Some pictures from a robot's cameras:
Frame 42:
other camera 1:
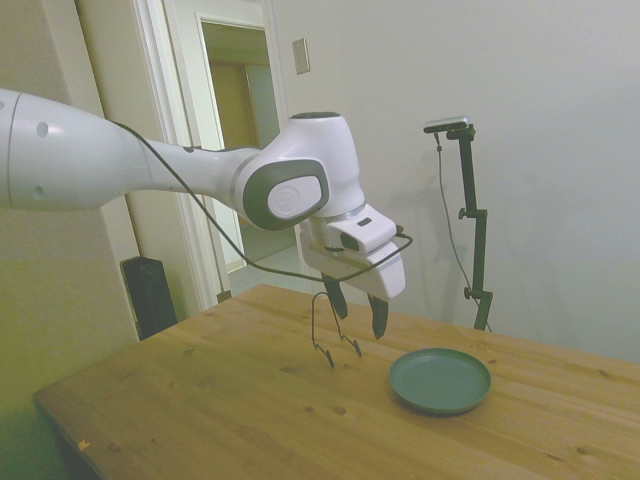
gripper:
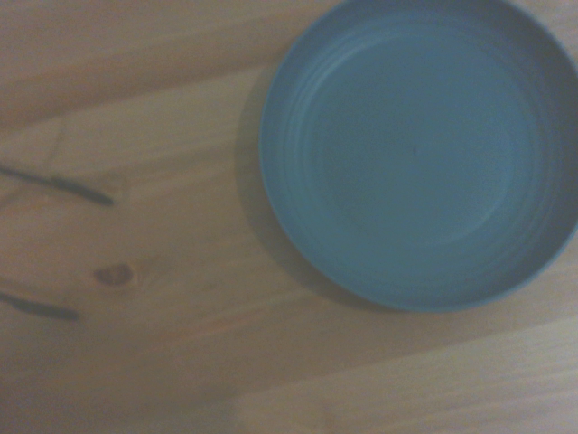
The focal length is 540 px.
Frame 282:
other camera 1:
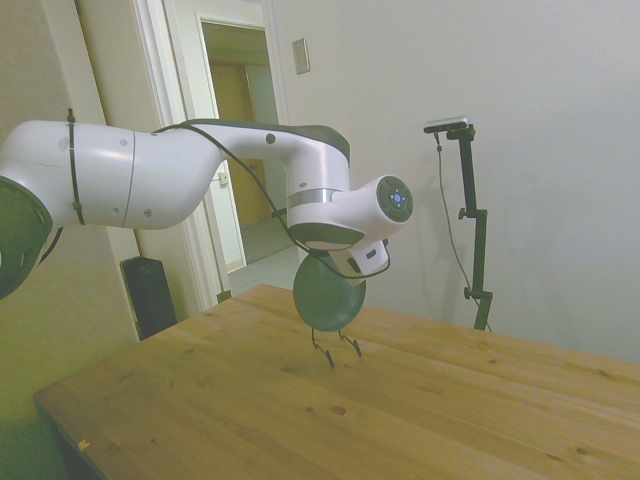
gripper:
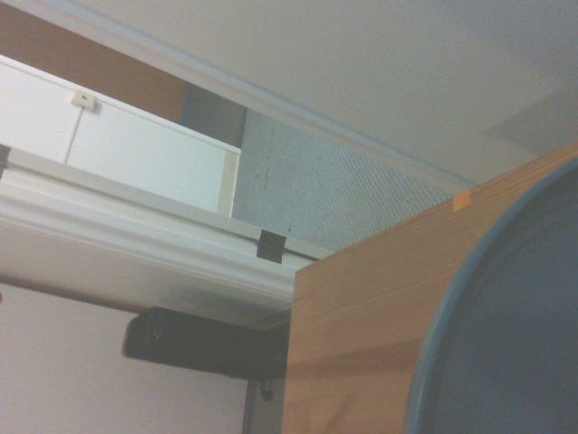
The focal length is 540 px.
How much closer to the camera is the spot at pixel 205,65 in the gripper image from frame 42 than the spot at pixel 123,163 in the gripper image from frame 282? 2950 mm
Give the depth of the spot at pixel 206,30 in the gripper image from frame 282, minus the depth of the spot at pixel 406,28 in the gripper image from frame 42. 421 mm
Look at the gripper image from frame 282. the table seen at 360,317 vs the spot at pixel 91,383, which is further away the spot at pixel 91,383
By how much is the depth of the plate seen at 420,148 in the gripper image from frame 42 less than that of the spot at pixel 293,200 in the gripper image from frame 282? 2383 mm
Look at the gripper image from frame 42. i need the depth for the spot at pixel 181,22 381 mm
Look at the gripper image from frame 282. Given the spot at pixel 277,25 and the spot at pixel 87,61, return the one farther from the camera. the spot at pixel 87,61
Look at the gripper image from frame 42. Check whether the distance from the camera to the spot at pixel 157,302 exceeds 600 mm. no
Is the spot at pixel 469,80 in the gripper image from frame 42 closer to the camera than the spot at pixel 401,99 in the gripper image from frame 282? yes
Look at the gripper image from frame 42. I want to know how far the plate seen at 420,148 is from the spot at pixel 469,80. 54 mm
